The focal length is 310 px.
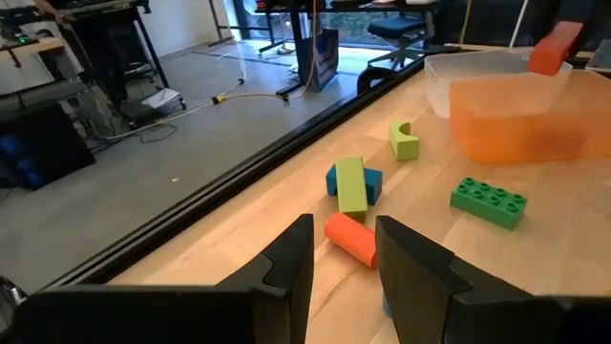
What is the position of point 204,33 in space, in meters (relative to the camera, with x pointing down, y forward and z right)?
(-2.100, 4.560, -1.538)

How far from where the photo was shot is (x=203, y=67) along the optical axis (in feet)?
13.012

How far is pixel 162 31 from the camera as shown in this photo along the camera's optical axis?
4.065 m

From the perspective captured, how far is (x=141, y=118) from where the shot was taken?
279.5cm

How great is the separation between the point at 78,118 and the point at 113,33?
950mm

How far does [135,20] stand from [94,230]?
2.070 metres

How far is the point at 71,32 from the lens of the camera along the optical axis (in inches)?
94.95

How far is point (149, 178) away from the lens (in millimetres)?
2099

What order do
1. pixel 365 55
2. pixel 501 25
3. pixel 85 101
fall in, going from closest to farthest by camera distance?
pixel 501 25
pixel 85 101
pixel 365 55

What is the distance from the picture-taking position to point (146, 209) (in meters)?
1.824

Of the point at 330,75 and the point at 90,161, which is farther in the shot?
the point at 330,75

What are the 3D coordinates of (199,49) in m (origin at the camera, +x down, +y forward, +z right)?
(-1.939, 4.723, -1.680)

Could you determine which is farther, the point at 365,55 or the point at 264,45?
the point at 264,45

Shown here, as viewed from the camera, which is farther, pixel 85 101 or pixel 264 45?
pixel 264 45

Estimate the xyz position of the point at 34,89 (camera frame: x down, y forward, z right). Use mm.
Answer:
(-612, 2171, -1942)

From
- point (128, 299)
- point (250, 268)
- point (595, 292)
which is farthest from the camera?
point (595, 292)

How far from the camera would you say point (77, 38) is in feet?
8.081

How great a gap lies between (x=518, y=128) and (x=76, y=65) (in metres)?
3.201

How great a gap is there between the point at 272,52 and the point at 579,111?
424.3 centimetres

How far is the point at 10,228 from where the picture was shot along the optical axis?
6.109ft

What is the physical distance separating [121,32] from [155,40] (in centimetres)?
104.6

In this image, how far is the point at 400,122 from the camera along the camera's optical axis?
446mm

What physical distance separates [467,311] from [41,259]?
7.065ft
